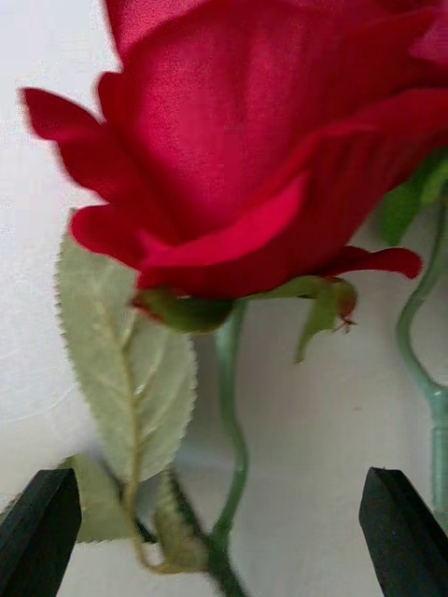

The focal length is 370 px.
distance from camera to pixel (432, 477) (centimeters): 13.8
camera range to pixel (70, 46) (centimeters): 12.0
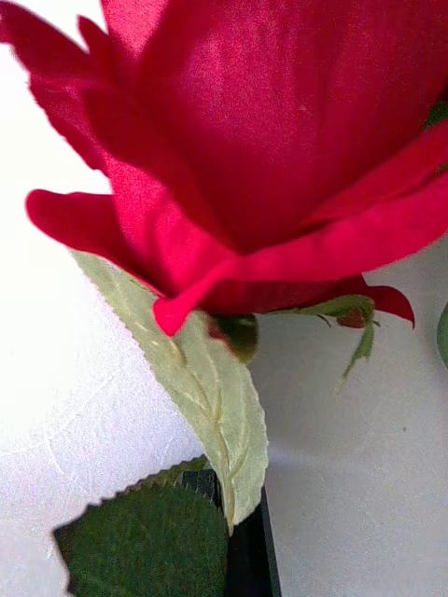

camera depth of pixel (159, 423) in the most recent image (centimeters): 10.9
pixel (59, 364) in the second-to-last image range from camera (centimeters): 12.2
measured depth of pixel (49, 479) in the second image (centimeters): 10.6
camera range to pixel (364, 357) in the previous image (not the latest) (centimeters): 13.4
